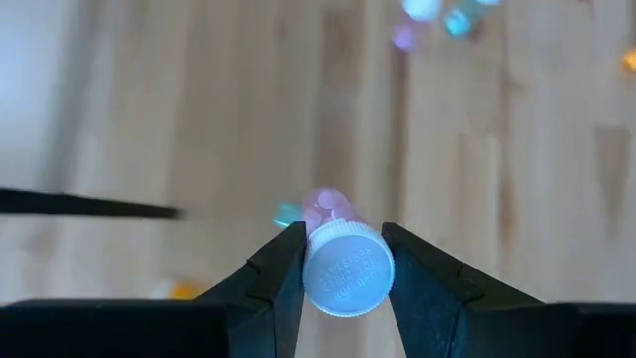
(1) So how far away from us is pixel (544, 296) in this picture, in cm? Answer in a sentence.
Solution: Pixel (544, 296) sits 29.3 centimetres from the camera.
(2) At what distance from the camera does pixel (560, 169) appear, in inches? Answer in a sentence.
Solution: Pixel (560, 169) appears at a camera distance of 12.0 inches.
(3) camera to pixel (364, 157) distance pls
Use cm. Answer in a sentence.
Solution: In camera coordinates, pixel (364, 157) has a depth of 30.4 centimetres.
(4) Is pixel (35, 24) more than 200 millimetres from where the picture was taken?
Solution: Yes.
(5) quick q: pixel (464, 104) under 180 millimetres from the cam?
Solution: No.
